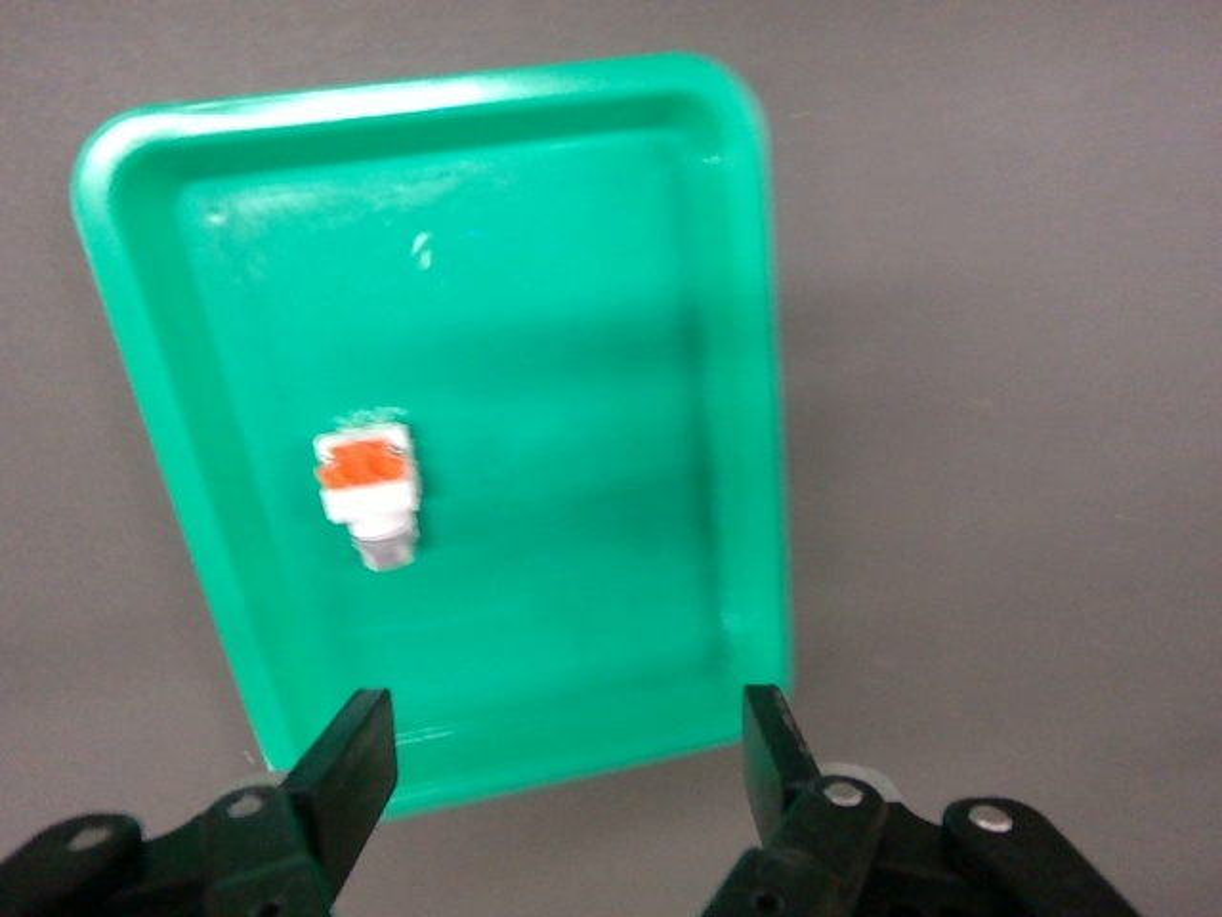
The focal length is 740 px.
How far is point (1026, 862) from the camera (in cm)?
9.3
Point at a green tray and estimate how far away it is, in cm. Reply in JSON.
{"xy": [520, 258], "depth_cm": 32.3}
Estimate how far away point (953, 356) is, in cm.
37.6
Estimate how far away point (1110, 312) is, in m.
0.38
